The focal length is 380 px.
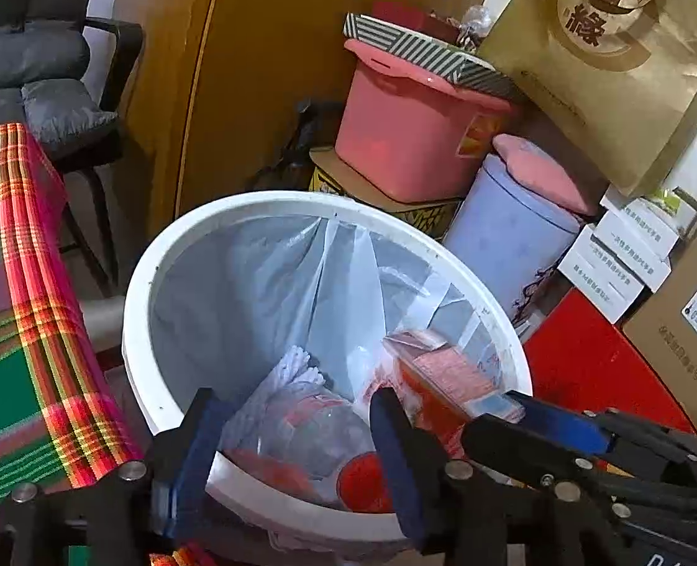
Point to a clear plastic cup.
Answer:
[322, 428]

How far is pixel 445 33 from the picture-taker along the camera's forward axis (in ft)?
1.59

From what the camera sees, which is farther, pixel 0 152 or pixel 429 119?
pixel 429 119

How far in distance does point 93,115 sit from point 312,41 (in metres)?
0.33

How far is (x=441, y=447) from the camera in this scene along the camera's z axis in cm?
8.8

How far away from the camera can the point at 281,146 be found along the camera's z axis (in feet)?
2.00

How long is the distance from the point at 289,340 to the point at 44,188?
25.6 centimetres

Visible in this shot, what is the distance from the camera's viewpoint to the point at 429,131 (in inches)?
19.41

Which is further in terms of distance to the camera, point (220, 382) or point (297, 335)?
point (297, 335)

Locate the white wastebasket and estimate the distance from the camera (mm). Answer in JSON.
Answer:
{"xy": [154, 298], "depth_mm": 173}

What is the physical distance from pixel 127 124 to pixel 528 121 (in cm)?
76.5

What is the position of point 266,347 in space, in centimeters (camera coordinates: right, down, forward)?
(-6.8, 5.4, 30.9)

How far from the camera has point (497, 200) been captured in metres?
0.51

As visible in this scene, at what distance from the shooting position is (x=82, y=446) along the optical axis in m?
0.11

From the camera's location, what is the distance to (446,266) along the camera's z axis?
292 millimetres

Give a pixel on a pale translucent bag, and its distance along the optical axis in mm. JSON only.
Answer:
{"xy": [279, 273], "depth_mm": 296}

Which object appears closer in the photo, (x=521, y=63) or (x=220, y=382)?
(x=220, y=382)

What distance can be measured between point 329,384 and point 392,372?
0.618ft

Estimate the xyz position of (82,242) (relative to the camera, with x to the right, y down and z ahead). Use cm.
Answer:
(-60.3, -10.1, 72.0)

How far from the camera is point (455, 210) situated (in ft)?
2.18
